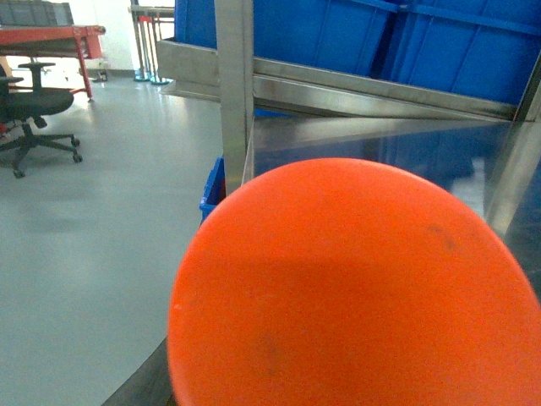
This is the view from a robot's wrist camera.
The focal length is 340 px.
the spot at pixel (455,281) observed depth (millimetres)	63
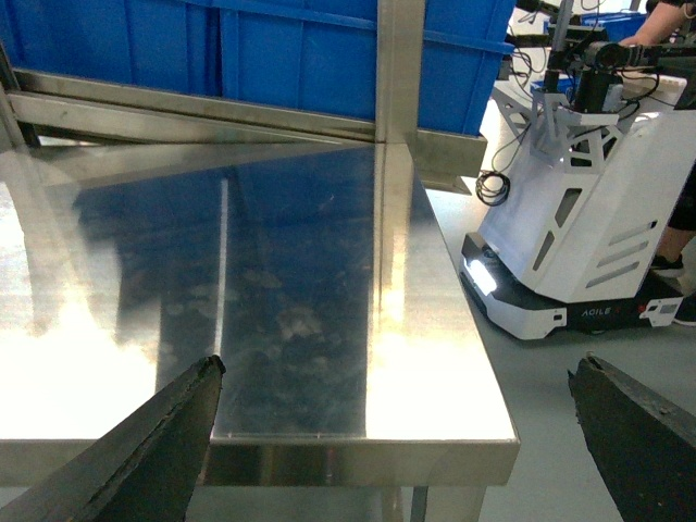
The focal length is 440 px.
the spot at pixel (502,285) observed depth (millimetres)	1530
